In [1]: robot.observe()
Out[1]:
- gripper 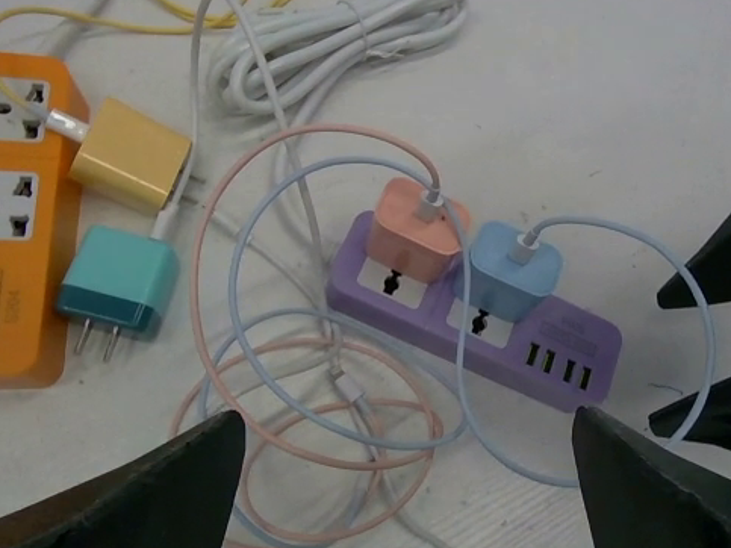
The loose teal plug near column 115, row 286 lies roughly 18.9 cm from the fingertips.
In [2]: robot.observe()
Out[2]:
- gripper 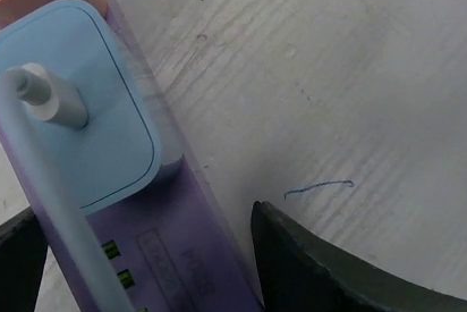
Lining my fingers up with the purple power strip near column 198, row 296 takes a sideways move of 1.4 cm to the right.
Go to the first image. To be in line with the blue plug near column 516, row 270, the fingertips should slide 4.2 cm to the right.
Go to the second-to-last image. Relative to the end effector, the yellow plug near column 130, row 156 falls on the left.
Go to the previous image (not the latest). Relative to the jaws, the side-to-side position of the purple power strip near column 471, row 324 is 2.4 cm to the right.
